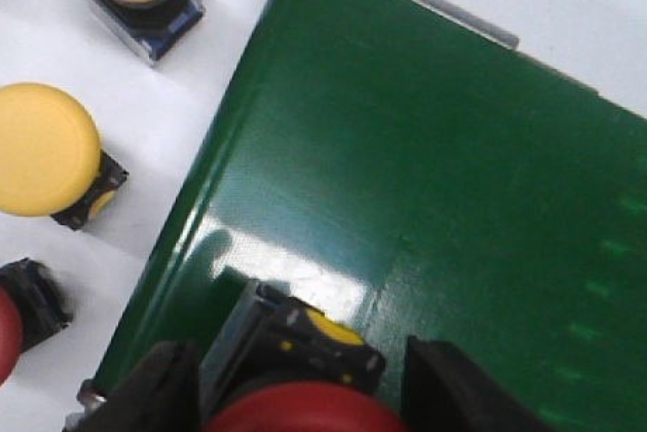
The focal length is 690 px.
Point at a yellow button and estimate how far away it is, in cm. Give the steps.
Pixel: (31, 145)
Edge pixels: (30, 83), (30, 216)
Span in the image = 216 - 83 = 133 px
Real span ≈ 3.8 cm
Depth = focal length * real span / span in the image = 690 * 3.8 / 133 = 19.7 cm
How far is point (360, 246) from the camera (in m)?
0.215
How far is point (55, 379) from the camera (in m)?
0.266
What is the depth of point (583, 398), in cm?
22.4
